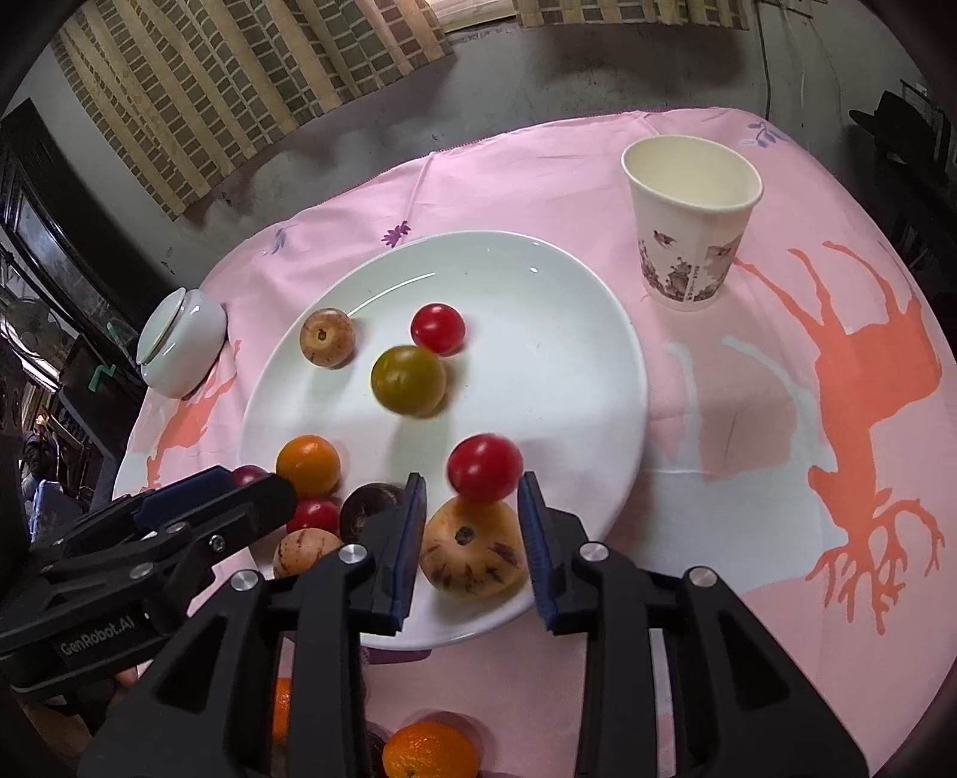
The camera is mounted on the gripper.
Q1. Seen from the camera, does the white bowl seen at (180, 342) have to move closer or farther to get over to the paper cup?
A1. Closer

Q2. Should the round brown fruit seen at (327, 336) be slid right or left to be centred horizontally, assuming the camera doesn't move?
A2. Right

Q3. Which horizontal direction does the white oval plate seen at (549, 365) take toward the white bowl seen at (180, 342) in this image, right or left?
A3. Left

Q4. camera-relative depth of the white oval plate seen at (549, 365) versus the red tomato seen at (483, 471): farther or closer?
A4. Farther

